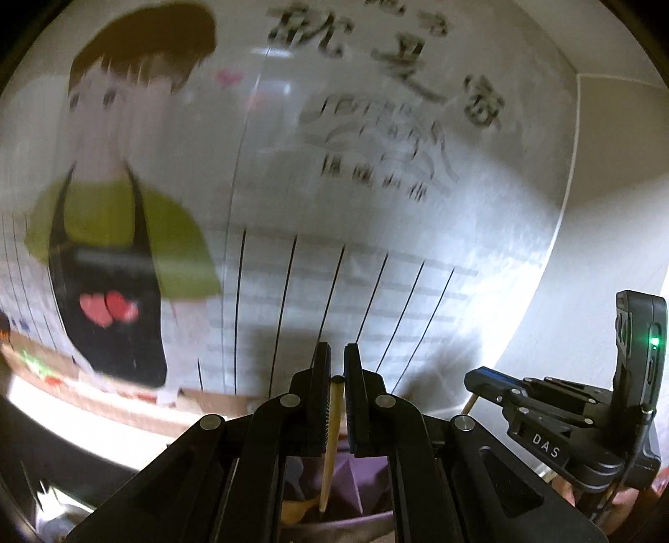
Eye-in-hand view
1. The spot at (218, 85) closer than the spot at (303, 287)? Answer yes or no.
yes
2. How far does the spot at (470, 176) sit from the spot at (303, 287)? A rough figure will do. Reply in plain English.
The real-world distance between the spot at (303, 287) and the spot at (470, 176) is approximately 19 cm.
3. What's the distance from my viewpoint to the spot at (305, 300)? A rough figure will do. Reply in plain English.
The z-distance from the camera to the spot at (305, 300) is 23 cm.
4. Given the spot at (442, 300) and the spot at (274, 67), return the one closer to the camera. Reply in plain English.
Comparing the spot at (442, 300) with the spot at (274, 67), the nearer to the camera is the spot at (274, 67).
